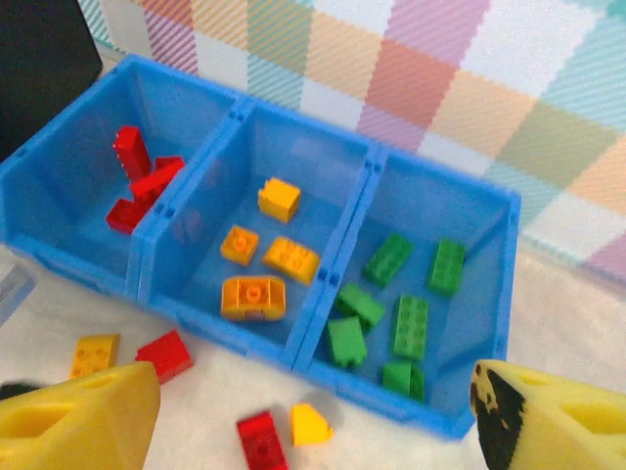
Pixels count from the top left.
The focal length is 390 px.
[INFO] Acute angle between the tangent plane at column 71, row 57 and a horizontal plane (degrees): 89°
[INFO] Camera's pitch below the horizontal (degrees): 58°
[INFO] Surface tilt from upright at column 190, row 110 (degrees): 3°
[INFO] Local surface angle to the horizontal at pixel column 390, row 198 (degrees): 86°
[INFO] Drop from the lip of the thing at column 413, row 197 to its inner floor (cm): 11 cm
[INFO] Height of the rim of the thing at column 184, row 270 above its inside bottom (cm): 11 cm
